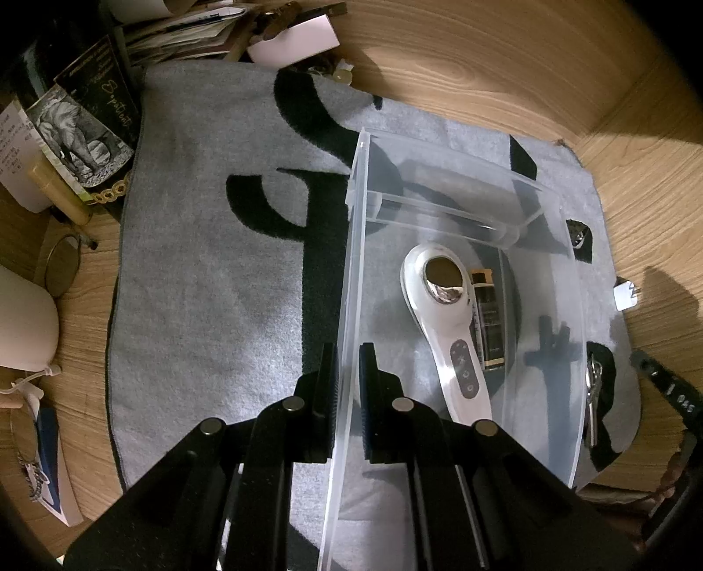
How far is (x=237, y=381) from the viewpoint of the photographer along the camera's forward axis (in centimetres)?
15.7

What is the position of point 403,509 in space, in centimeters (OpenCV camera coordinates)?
(3.8, 16.6, 14.4)

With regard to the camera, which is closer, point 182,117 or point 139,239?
point 182,117

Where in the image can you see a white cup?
(22,325)

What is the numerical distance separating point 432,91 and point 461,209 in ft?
0.645

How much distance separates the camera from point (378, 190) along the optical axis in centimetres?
18.7

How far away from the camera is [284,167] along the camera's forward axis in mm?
208

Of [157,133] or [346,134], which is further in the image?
[346,134]

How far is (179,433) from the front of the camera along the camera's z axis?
13.7cm

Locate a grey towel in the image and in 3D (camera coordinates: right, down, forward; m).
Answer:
(211, 281), at (-0.099, -0.001, 0.173)

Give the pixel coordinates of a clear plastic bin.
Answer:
(354,246)

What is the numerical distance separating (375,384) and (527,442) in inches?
6.97

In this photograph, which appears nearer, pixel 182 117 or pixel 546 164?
pixel 182 117

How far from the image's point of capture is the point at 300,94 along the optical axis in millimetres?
171

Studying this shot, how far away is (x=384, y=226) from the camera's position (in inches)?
8.18

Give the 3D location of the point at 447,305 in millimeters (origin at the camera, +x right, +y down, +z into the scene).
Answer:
(58, 13, 156)

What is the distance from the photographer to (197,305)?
6.55 inches

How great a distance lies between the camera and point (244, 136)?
0.594ft

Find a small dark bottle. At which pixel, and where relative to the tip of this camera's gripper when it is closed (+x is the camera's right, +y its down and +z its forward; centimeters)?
(488, 325), offset (10.3, -0.3, 5.2)

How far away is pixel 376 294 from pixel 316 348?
56mm

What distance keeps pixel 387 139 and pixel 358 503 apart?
24.0 cm
